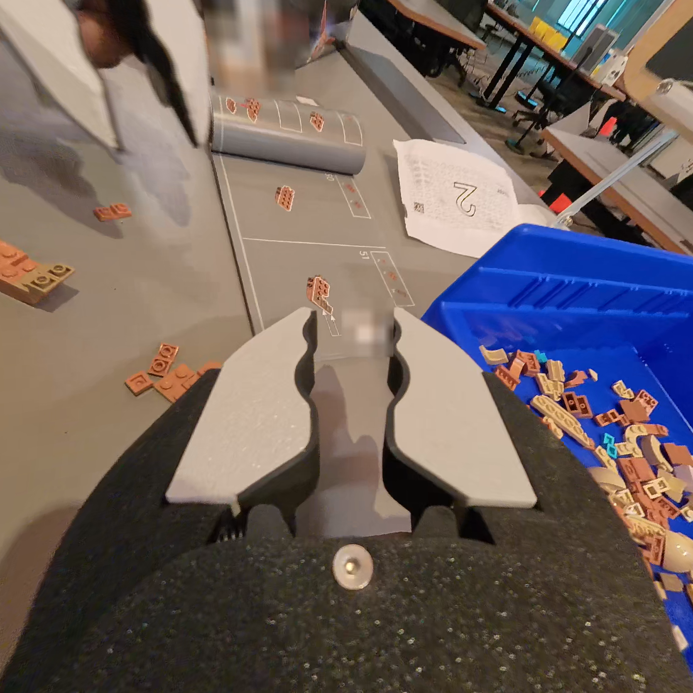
- the instruction booklet at column 298, row 218 to the surface at column 132, row 189 straight line: 0.107 meters.
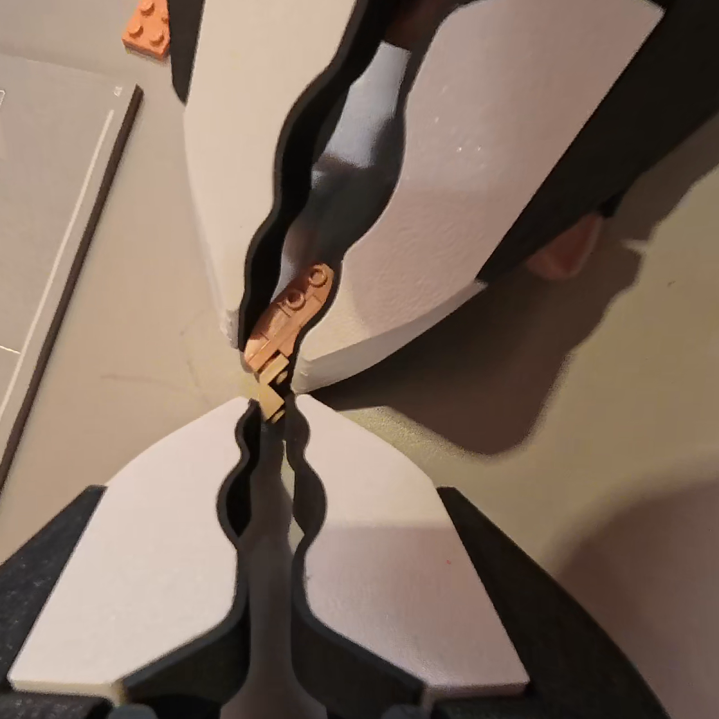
- the grey table at column 660, row 563 to the loose orange plate at column 148, row 18 straight line: 0.218 meters.
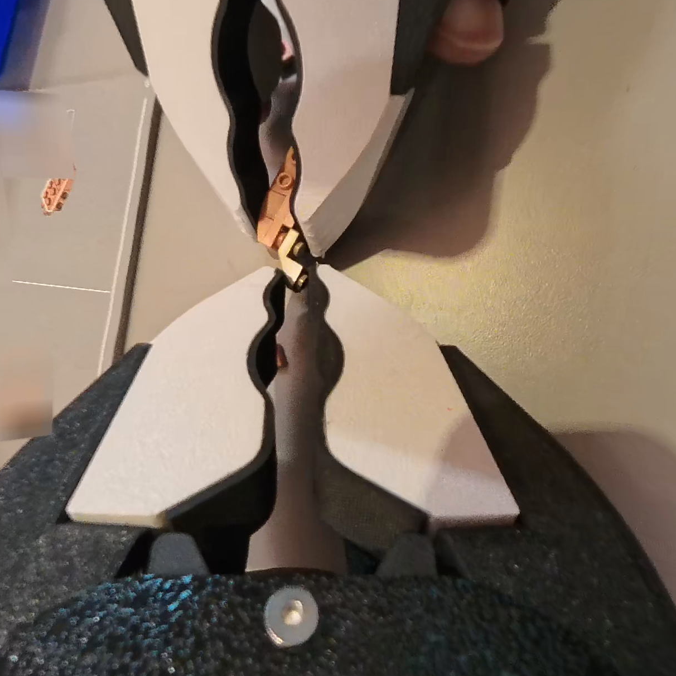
- the beige table at column 632, row 295 to the surface at column 215, row 118 straight line: 0.121 meters.
